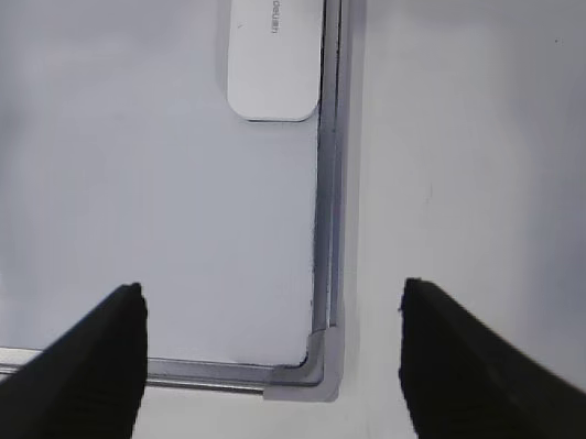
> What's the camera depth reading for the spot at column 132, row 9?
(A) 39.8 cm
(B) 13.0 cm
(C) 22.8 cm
A
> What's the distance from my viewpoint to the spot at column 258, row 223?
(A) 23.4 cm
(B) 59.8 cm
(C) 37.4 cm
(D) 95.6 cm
C
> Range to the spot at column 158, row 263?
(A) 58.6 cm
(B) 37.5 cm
B
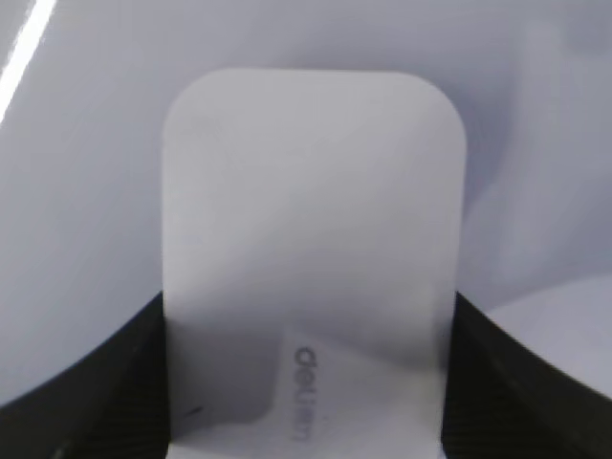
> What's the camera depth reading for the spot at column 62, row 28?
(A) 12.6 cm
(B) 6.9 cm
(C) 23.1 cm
A
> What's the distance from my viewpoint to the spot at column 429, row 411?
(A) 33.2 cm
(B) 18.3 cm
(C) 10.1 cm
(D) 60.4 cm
C
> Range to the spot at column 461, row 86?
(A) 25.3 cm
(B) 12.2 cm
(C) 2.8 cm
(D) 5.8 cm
B
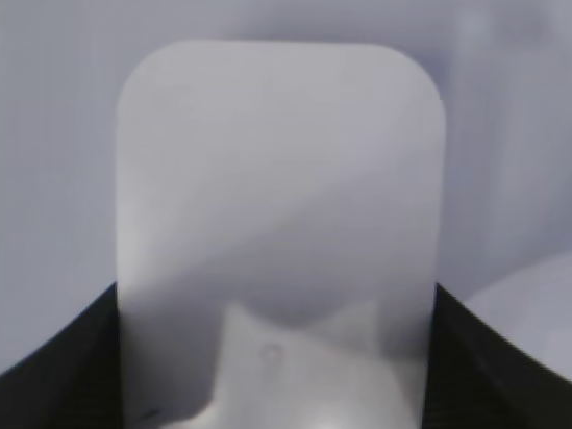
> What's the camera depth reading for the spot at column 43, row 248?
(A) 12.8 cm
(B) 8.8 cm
A
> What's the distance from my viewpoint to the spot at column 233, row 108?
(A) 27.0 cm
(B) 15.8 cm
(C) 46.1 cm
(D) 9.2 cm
D
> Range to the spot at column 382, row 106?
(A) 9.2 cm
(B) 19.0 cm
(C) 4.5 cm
A
